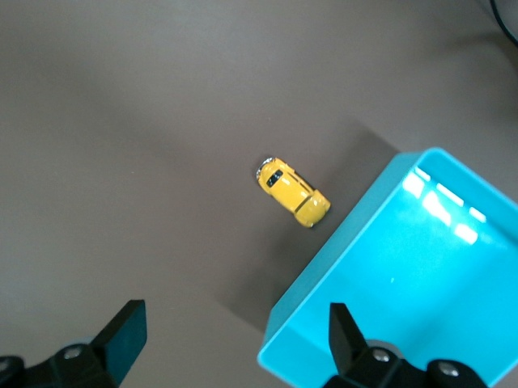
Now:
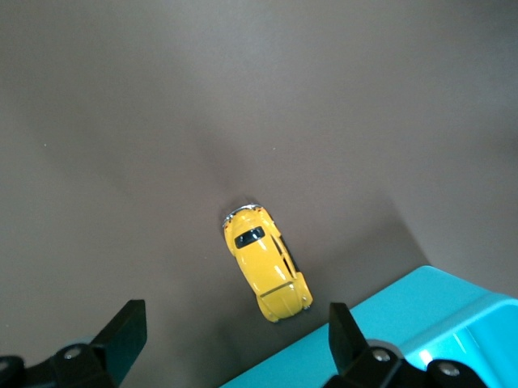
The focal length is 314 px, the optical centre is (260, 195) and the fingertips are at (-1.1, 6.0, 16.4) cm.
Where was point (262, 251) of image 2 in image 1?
[286, 185]
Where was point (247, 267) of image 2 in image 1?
[280, 197]
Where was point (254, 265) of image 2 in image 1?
[284, 195]
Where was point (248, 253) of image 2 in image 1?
[277, 188]
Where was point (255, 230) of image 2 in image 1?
[276, 173]
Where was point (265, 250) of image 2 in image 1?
[287, 183]
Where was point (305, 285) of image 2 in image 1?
[322, 196]
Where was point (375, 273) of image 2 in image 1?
[366, 172]
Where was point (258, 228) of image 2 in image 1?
[277, 171]
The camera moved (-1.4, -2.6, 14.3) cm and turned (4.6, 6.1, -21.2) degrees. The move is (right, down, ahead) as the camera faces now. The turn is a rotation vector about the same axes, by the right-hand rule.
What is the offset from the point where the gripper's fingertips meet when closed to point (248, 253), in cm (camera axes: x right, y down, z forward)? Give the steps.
In image 1: (277, 188)
Lens distortion: small
Corrected for the turn = (277, 188) rotated by (-4.6, -6.1, 21.2) degrees = (241, 213)
Parallax in y = 213 - 253 = -40 px
Pixels from centre = 213 - 195 = 18 px
Depth = (focal length · move down - pixels from centre · move ahead) / parallax = (314 · (-2.6) - 18 · 14.3) / (-40) = (-816.4 - 257.4) / (-40) = -1073.8 / (-40) = 26.8 cm
Right of the camera = (x - centre x) · depth / focal length = (248 - 260) · 26.8 / 314 = -1.0 cm
Down from the camera = (y - centre y) · depth / focal length = (253 - 195) · 26.8 / 314 = 5.0 cm
Offset = (right, down, depth) - fingertips = (-1.0, 5.0, 26.8) - (-1.1, 6.0, 16.4) = (0.1, -1.0, 10.4) cm
Is that point where the fingertips would close? no
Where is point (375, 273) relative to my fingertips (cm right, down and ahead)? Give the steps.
In image 1: (366, 172)
Lens distortion: small
Corrected for the turn = (366, 172) rotated by (-4.6, -6.1, 21.2) degrees = (327, 230)
Parallax in x = 327 - 375 = -48 px
Pixels from centre = 327 - 260 = 67 px
Depth = (focal length · move right - pixels from centre · move ahead) / parallax = (314 · (-1.4) - 67 · 14.3) / (-48) = (-439.6 - 958.1) / (-48) = -1397.7 / (-48) = 29.1 cm
Right of the camera = (x - centre x) · depth / focal length = (375 - 260) · 29.1 / 314 = 10.7 cm
Down from the camera = (y - centre y) · depth / focal length = (273 - 195) · 29.1 / 314 = 7.2 cm
Offset = (right, down, depth) - fingertips = (10.7, 7.2, 29.1) - (-1.1, 6.0, 16.4) = (11.8, 1.2, 12.7) cm
Is that point where the fingertips would close? no
